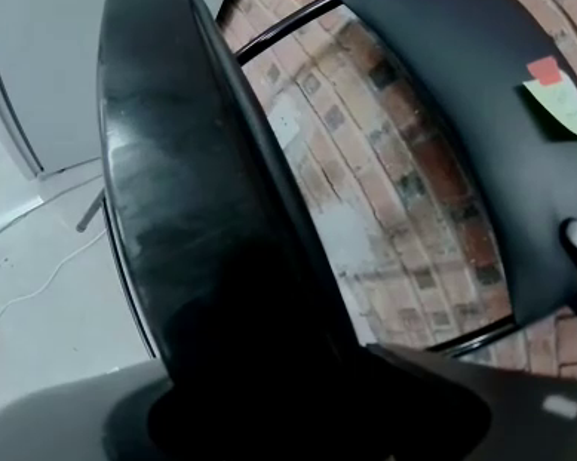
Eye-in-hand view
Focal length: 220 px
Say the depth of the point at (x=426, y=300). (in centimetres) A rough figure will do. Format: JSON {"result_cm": 38}
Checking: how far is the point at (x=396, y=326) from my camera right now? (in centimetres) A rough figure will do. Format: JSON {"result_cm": 46}
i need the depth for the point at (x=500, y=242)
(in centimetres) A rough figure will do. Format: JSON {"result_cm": 26}
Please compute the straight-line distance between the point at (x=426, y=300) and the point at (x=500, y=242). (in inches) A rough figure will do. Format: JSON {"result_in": 7}
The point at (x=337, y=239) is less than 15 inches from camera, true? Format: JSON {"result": false}
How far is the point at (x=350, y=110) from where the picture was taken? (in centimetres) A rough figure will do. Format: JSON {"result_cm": 36}
